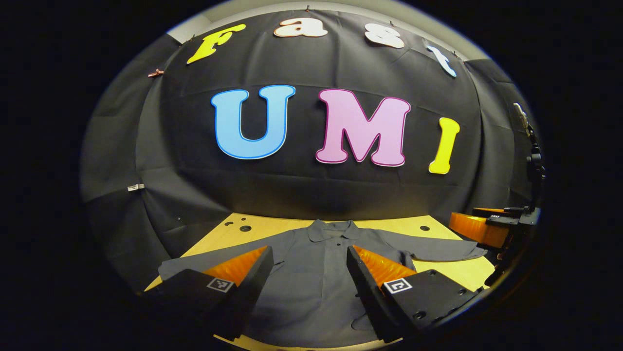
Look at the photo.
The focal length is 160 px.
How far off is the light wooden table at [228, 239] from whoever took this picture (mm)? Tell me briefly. 509 millimetres or so.
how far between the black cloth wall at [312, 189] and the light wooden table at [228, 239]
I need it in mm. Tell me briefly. ~413 millimetres
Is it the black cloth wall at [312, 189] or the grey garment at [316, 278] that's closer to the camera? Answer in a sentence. That's the grey garment.
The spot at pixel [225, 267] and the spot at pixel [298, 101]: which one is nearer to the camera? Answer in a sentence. The spot at pixel [225, 267] is the nearer one.
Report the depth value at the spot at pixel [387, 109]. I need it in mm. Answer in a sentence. I'd say 462 millimetres.
